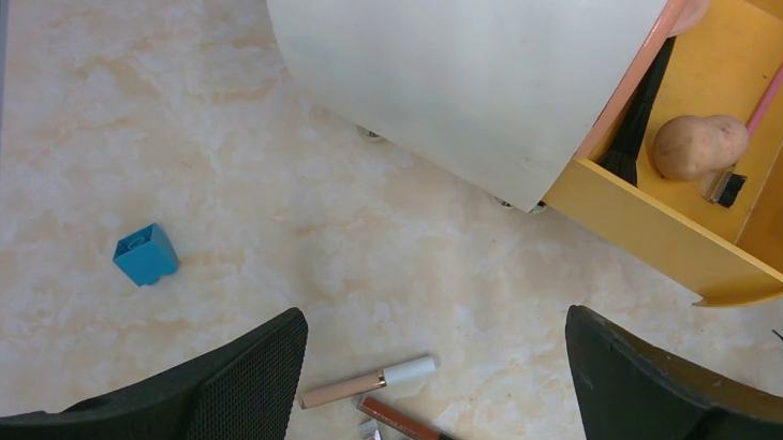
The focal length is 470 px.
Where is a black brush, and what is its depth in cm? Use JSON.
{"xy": [619, 160], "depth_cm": 28.3}
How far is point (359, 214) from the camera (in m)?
0.383
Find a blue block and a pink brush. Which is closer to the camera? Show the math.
Blue block: pixel (145, 258), depth ~ 34.3 cm
Pink brush: pixel (767, 99), depth ~ 30.4 cm
Depths: 30.4 < 34.3
Closer: pink brush
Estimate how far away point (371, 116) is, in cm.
26.8
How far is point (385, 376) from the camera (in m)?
0.350
